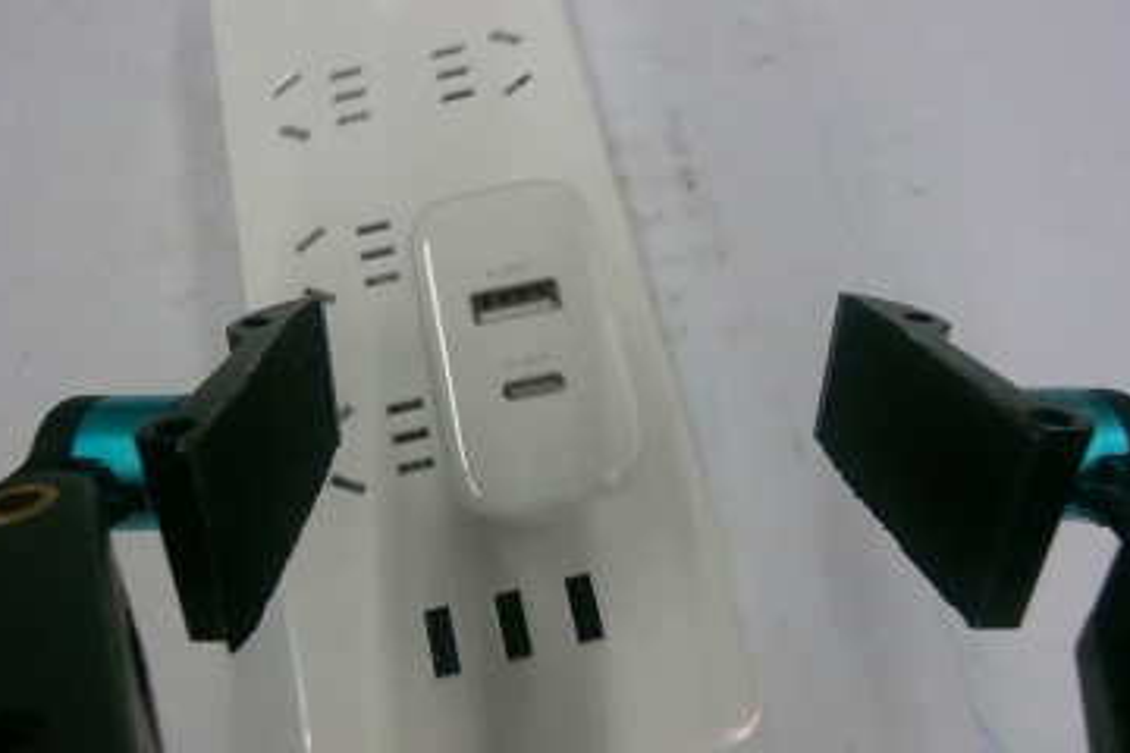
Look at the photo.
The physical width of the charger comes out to thirty-eight millimetres.
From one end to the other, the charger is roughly seventy-two millimetres.
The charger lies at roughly one hundred forty-five millimetres from the camera.
